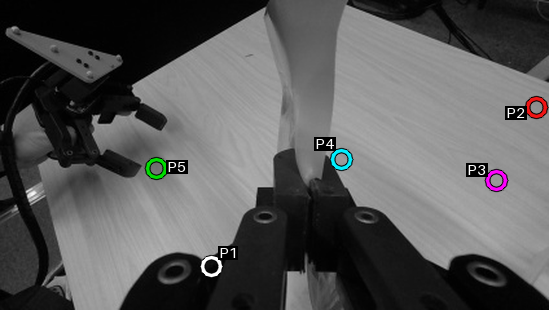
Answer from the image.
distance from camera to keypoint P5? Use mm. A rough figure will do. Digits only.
391

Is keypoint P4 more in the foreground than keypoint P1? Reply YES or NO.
NO.

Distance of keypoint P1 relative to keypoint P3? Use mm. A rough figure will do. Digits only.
342

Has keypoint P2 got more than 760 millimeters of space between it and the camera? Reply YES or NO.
NO.

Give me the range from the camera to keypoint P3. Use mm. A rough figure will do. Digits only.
297

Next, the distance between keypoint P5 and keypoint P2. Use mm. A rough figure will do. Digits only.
491

